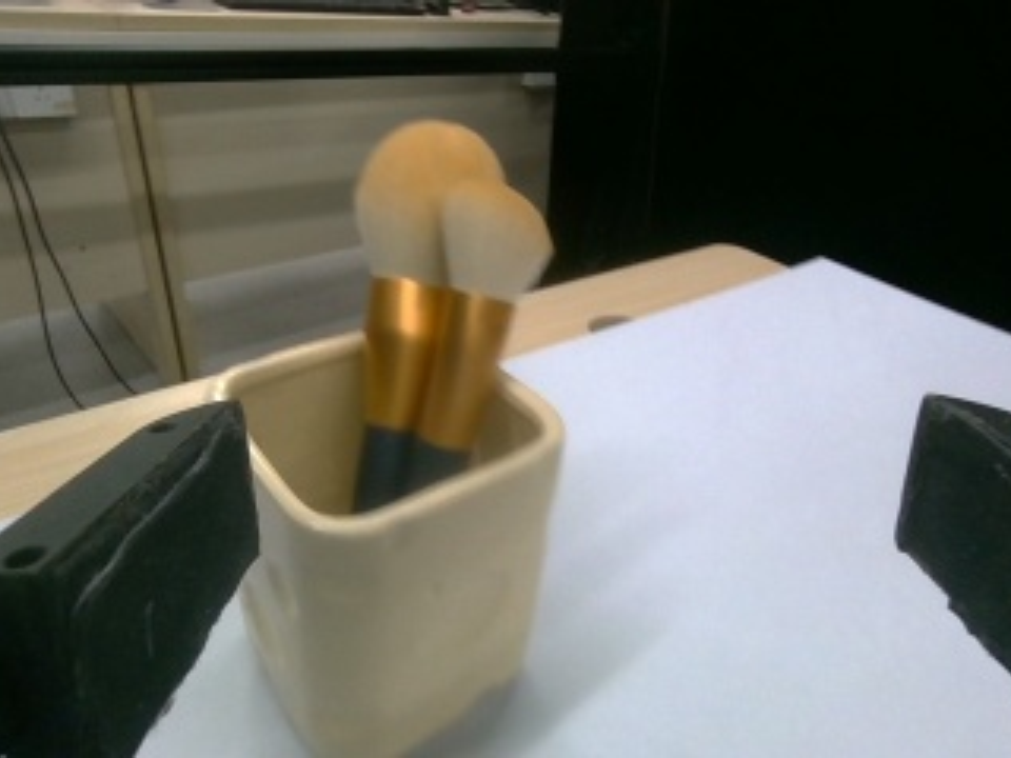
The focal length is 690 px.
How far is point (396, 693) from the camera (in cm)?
19.1
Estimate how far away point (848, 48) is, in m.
1.044
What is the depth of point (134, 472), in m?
0.071
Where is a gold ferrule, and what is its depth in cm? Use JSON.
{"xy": [478, 317], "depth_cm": 19.7}
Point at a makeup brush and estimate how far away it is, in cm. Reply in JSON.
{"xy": [431, 153], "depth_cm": 20.1}
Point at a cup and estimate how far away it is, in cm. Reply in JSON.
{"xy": [390, 592], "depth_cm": 16.6}
